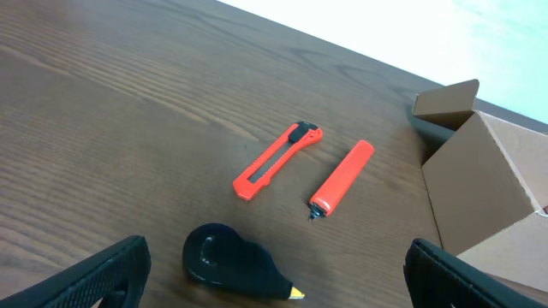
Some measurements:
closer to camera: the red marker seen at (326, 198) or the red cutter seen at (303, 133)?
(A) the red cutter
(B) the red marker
B
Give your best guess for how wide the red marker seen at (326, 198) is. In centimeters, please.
2.1 cm
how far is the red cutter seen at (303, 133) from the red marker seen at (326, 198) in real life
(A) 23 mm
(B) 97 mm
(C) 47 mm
B
